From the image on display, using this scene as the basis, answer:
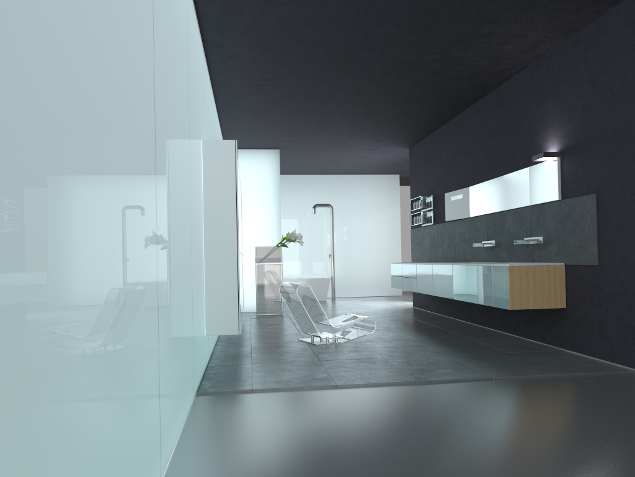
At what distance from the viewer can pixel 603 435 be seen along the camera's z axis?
365cm

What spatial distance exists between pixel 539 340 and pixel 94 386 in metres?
6.83

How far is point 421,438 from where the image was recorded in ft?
12.0

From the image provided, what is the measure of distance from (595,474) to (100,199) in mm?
2896

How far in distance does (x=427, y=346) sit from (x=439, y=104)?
14.2 feet

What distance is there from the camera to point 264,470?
318cm

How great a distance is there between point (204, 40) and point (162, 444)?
491cm

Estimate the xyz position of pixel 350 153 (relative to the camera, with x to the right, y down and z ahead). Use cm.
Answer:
(81, -240, 1363)

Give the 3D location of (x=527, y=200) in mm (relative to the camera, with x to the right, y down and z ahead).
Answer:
(2905, -685, 7608)

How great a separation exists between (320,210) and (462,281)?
9.07 metres

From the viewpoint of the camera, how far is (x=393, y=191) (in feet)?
56.1

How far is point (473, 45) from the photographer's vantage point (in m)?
6.78

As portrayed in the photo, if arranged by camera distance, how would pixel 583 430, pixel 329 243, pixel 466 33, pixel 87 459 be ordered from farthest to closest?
pixel 329 243, pixel 466 33, pixel 583 430, pixel 87 459

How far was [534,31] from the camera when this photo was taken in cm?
642

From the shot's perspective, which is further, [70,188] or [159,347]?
[159,347]

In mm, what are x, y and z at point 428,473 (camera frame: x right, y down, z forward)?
(620, 1248, 3080)

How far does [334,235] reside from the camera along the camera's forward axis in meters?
16.8

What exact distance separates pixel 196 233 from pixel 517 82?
526 centimetres

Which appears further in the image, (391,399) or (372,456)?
(391,399)

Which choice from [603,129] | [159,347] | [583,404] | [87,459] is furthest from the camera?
[603,129]

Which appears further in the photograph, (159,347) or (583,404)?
(583,404)

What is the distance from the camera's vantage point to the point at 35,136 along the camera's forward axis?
1314 mm

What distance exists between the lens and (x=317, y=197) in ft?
55.1
